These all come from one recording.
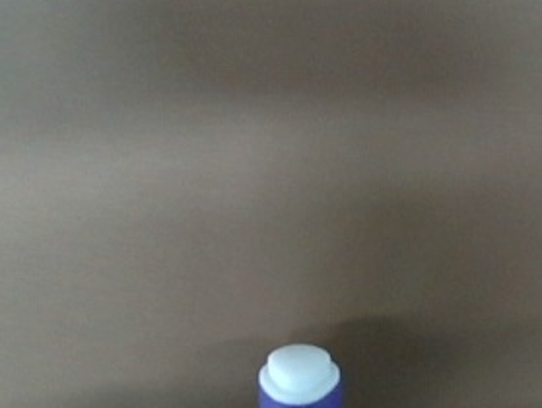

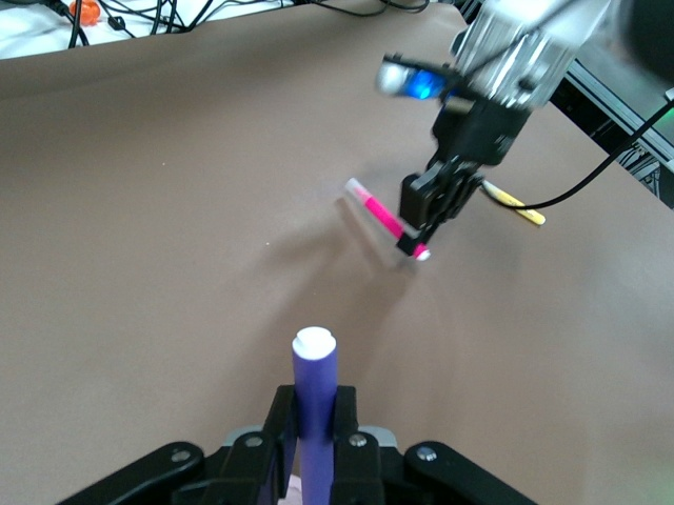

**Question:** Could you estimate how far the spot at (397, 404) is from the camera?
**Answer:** ~0.378 m.

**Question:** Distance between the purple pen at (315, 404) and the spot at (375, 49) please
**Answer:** ~0.762 m.

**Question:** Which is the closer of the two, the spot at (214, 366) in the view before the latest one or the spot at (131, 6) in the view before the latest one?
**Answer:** The spot at (131, 6) in the view before the latest one.

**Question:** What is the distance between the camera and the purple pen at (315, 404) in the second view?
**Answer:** ~0.146 m.

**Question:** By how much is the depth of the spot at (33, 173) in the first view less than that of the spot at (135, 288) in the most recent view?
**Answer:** 0.192 m.

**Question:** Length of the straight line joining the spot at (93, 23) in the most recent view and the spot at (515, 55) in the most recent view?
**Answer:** ~0.488 m.

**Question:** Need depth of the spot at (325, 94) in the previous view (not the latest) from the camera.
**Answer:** ~0.130 m.

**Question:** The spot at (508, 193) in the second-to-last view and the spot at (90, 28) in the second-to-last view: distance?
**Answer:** ~0.078 m.

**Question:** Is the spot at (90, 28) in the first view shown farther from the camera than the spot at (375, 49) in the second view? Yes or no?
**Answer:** No.

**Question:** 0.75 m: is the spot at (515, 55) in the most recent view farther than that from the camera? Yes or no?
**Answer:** No.

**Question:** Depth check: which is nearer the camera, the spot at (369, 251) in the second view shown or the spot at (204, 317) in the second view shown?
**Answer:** The spot at (204, 317) in the second view shown.

